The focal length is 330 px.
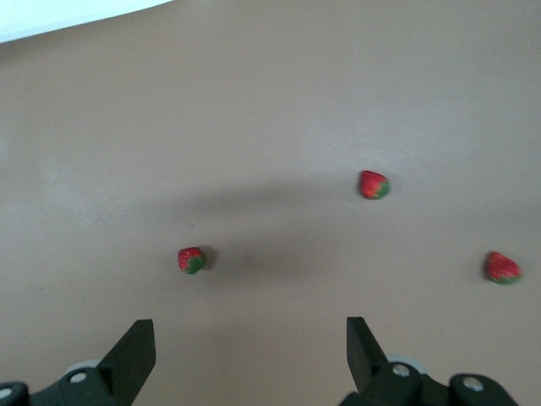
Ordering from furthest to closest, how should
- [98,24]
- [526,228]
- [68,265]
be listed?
1. [68,265]
2. [98,24]
3. [526,228]

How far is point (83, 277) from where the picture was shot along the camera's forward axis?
0.456 metres

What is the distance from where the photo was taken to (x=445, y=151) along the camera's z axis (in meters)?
0.384

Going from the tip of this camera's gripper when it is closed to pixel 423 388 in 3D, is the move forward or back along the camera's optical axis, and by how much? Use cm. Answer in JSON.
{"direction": "back", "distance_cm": 6.6}

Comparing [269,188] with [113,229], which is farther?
[113,229]

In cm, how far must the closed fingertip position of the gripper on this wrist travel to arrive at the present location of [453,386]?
9.4

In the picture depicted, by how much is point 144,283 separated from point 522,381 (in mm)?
495

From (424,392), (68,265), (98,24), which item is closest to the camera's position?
(424,392)

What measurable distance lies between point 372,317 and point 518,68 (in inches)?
13.29

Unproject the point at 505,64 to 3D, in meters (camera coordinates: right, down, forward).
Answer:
(0.264, -0.159, 0.368)

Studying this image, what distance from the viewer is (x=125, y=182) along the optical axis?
1.423 ft

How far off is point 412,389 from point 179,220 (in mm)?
374

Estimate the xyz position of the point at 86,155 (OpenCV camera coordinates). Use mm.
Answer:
(-250, -66, 437)

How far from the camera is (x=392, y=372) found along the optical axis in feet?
0.340

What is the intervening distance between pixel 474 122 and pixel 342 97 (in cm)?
15.5

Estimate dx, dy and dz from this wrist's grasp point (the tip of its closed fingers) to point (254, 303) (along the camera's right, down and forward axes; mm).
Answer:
(-14, 70, 266)

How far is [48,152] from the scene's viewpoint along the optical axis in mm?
443

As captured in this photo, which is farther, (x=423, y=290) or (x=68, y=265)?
(x=68, y=265)

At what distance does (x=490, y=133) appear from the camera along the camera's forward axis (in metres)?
0.377

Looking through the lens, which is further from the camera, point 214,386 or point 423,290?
point 214,386

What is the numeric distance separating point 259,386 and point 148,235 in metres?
0.252

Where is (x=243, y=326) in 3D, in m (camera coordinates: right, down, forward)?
(-0.039, 0.163, 0.435)

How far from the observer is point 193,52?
0.408 meters

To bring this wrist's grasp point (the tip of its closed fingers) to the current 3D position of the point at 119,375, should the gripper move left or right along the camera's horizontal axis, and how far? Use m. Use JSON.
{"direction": "left", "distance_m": 0.044}

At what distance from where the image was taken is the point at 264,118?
40.5 cm

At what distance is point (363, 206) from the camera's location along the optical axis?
401mm

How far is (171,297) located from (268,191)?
0.196 metres
